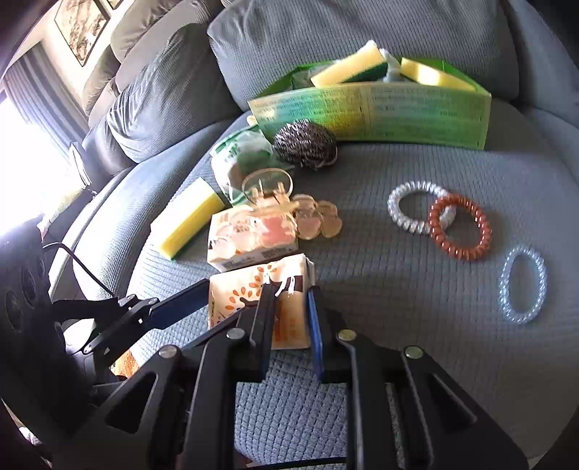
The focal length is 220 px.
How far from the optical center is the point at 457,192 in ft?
0.487

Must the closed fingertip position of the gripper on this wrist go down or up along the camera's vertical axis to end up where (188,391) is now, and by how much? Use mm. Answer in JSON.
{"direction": "down", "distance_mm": 19}

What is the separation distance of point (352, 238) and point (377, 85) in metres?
0.149

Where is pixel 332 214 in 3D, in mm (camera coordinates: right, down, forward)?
(31, -16, 166)

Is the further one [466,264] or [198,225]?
[198,225]

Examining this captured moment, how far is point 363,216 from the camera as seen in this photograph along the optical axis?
0.558 ft

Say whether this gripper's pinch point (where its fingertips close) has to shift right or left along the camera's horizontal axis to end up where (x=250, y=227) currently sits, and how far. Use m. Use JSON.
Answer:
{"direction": "left", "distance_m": 0.029}

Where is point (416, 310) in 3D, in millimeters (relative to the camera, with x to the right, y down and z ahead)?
(76, 45, 116)

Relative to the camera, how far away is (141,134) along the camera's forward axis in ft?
1.896

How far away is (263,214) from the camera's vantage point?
14.1 centimetres

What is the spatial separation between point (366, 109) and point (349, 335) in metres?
0.210

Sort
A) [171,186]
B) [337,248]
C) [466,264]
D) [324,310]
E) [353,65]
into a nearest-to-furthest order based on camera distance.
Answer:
[324,310]
[466,264]
[337,248]
[353,65]
[171,186]

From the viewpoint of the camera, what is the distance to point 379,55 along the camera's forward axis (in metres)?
0.170

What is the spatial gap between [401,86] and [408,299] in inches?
7.30

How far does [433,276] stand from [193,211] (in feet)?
0.731

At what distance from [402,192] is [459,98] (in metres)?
0.121

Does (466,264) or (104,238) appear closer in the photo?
(466,264)

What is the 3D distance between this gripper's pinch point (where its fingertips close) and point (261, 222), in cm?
5.2

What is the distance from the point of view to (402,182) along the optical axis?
176mm

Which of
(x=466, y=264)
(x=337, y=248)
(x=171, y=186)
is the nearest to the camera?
(x=466, y=264)

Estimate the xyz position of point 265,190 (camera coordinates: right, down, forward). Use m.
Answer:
(-0.017, -0.031, 0.146)

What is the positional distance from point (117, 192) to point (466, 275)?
3.094 feet

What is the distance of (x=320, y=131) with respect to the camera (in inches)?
7.56

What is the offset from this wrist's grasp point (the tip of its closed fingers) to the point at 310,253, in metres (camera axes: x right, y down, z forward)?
(0.013, -0.024, 0.040)

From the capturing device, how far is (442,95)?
0.142 m

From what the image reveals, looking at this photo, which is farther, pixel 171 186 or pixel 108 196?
pixel 108 196

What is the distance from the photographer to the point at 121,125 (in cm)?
60.6
